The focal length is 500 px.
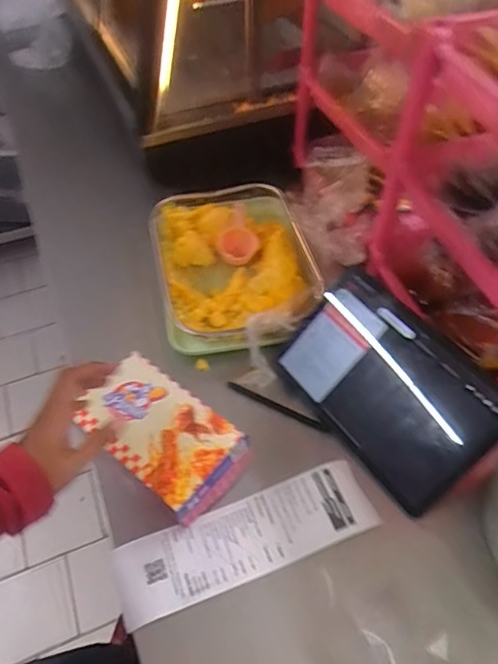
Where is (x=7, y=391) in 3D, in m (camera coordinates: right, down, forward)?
(-0.883, 0.219, 1.819)

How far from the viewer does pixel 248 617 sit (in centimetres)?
48.3

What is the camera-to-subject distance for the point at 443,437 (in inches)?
20.50

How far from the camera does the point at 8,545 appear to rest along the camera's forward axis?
135.9cm

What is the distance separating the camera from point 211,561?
1.676 feet

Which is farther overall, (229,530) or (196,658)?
(229,530)

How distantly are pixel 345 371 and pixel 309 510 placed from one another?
16.6 cm

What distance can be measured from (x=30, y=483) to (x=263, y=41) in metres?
0.75

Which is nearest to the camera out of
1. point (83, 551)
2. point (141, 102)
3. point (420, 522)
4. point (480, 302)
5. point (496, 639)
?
point (496, 639)

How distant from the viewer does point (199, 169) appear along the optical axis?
964 mm

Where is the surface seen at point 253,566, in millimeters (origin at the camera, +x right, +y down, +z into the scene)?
(5, 240, 508)

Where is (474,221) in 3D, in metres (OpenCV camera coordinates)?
(0.260, -0.128, 0.574)

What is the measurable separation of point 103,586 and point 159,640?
1.04 metres

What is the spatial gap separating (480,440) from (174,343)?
37.5 centimetres

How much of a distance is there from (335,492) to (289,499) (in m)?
0.05

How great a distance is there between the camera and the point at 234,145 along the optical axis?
0.94 metres

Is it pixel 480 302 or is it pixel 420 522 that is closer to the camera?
pixel 420 522

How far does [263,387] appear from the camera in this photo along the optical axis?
64.4 cm

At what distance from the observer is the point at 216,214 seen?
0.80 meters

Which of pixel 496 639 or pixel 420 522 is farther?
pixel 420 522

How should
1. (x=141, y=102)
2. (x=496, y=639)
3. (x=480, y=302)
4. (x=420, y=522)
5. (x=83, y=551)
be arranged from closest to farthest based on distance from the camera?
(x=496, y=639) < (x=420, y=522) < (x=480, y=302) < (x=141, y=102) < (x=83, y=551)

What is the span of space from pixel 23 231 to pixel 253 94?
1647 millimetres

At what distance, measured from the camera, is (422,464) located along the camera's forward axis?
1.735 ft
